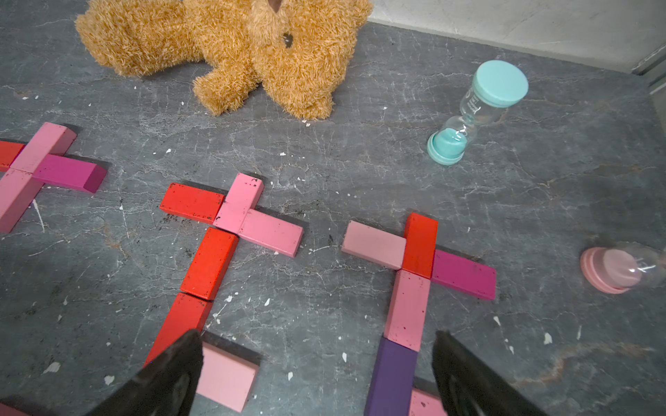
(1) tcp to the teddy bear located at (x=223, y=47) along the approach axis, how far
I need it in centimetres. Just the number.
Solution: 26.2
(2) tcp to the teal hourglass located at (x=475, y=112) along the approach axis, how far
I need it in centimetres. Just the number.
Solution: 17.5
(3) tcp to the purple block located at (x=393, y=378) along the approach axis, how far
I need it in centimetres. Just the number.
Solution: 5.3
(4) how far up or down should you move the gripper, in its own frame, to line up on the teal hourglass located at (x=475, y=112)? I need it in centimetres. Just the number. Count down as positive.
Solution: -6.6
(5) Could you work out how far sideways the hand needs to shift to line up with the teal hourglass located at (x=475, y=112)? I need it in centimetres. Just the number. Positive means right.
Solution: 14.5
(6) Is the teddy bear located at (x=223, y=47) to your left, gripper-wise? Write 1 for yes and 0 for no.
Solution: 1
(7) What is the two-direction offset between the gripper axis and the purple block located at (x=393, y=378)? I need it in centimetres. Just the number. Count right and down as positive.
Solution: [6.0, 11.8]
